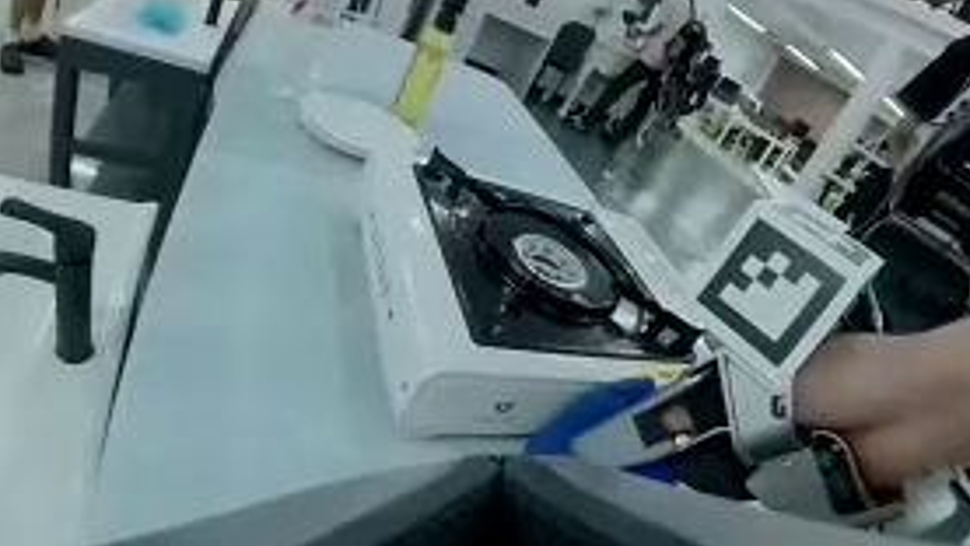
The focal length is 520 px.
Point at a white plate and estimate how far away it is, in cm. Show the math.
Position in the image: (348, 124)
Opposite edges: (297, 108), (410, 146)
Size in the image = √((410 - 297)² + (146 - 108)²) = 119 px
Physical size ≈ 14.6 cm
Distance = focal length × physical size / size in the image = 520 × 14.6 / 119 = 63.8 cm
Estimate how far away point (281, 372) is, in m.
0.318
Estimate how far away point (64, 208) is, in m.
0.660
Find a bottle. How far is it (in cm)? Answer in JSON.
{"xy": [435, 43], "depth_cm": 70.0}
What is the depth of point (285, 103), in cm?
64.1
